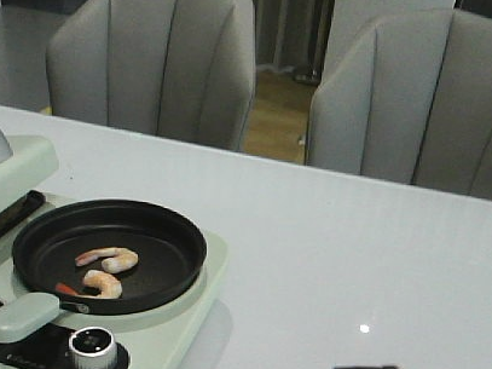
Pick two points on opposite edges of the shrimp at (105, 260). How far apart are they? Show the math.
True size ≈ 5.5 cm
Endpoints: (75, 260), (138, 260)
Apparent size = 138 - 75 = 63 px
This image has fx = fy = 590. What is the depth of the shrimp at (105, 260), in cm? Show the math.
Depth = focal length × true size / apparent size = 590 × 5.5 / 63 = 51.5 cm
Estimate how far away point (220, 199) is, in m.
0.775
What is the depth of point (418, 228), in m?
0.754
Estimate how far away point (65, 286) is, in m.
0.491
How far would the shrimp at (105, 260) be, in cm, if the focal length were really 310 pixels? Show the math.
Depth = focal length × true size / apparent size = 310 × 5.5 / 63 = 27.1 cm
